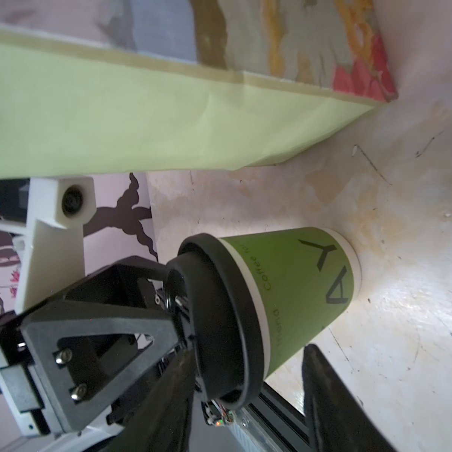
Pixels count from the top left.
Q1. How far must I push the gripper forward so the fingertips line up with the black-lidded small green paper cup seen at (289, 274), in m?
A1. 0.048 metres

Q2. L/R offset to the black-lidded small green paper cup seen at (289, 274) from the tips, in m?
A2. right by 0.024 metres

